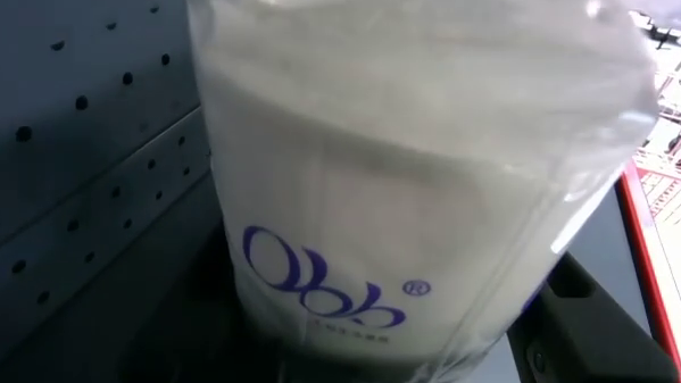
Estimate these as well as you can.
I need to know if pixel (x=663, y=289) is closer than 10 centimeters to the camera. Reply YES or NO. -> NO
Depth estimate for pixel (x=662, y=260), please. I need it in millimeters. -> Pixel (x=662, y=260) sits about 233 millimeters away.
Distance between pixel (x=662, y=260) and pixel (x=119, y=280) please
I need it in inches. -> About 13.0 inches.
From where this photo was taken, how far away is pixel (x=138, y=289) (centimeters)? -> It's 19.5 centimeters away.
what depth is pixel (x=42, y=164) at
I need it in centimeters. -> 16.0 centimeters.
